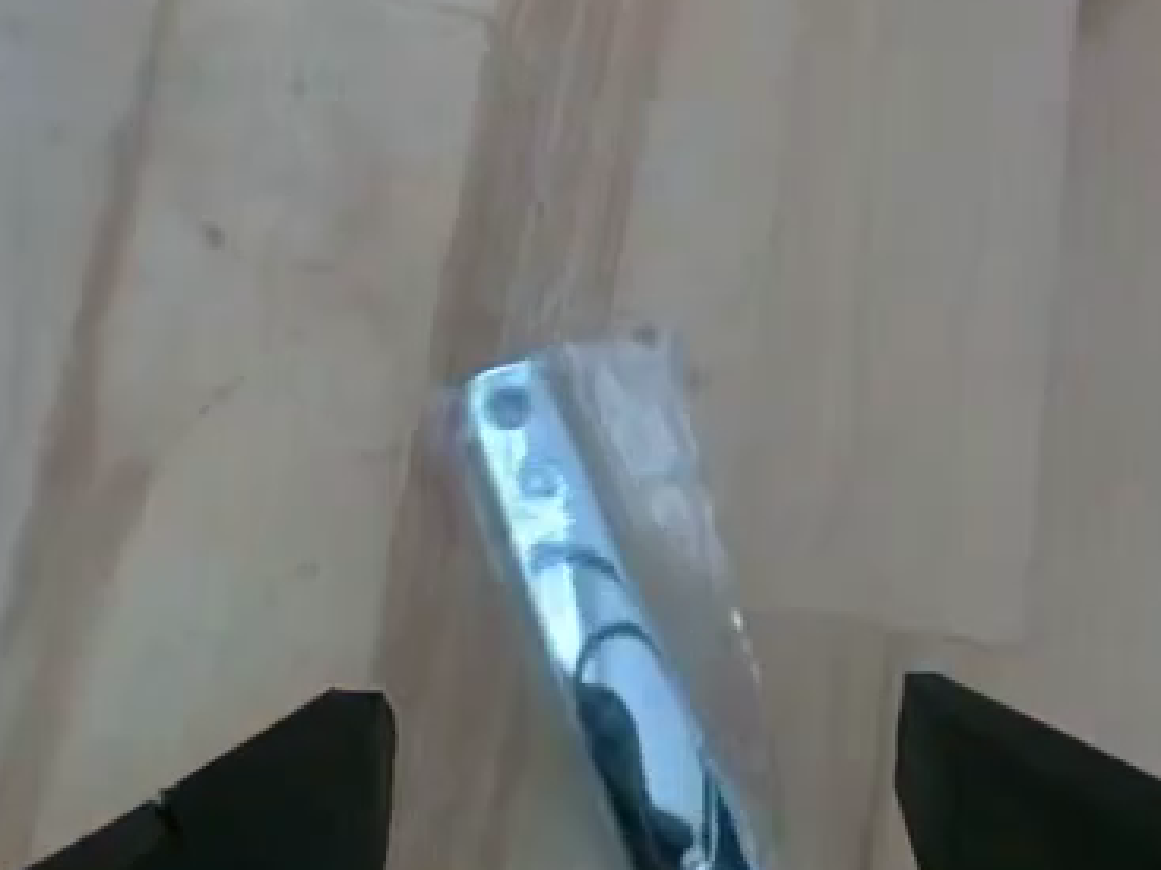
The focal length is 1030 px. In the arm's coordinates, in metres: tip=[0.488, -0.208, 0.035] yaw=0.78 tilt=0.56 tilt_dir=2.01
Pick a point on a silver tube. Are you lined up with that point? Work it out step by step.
Silver tube: at (612, 688)
Spot straight below the gripper: (594, 707)
Error right in the picture ≈ 0.001 m
Error up in the picture ≈ 0.003 m
Picture right, in the arm's axes = (cos(yaw), sin(yaw)) = (cos(0.78), sin(0.78)) = (0.711, 0.703)
Picture up, in the arm's axes = (-sin(yaw), cos(yaw)) = (-0.703, 0.711)
Move = error right · picture right + error up · picture up = 0.001 · (0.711, 0.703) + 0.003 · (-0.703, 0.711) = (-0.001, 0.003) m
New position = tip + move = (0.488, -0.208) + (-0.001, 0.003) = (0.487, -0.205) m
Length of the move = √((-0.001)² + 0.003²) = 0.003 m
Lined up (within 0.02 m)? 0.003 < 0.02, so yes
